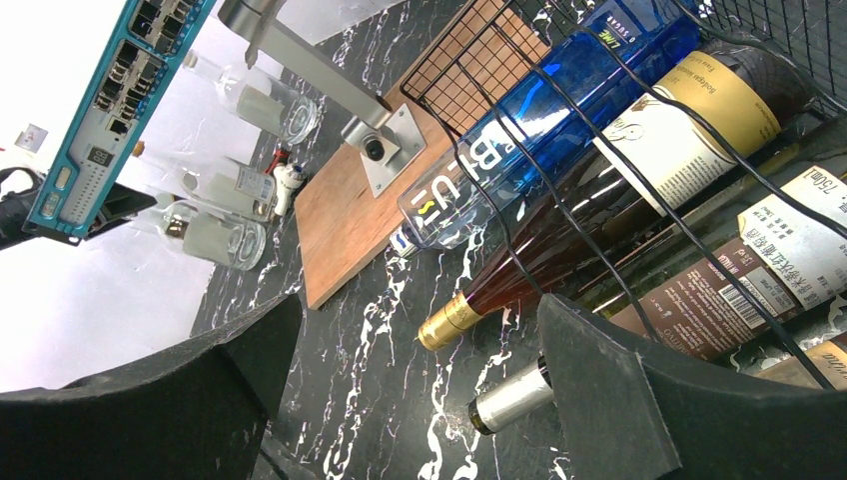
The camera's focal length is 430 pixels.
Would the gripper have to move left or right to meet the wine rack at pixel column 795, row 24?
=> right
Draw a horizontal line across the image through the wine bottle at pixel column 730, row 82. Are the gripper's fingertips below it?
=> yes
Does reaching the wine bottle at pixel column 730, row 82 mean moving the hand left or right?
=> right
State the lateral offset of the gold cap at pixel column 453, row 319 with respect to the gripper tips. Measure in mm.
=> right: 29
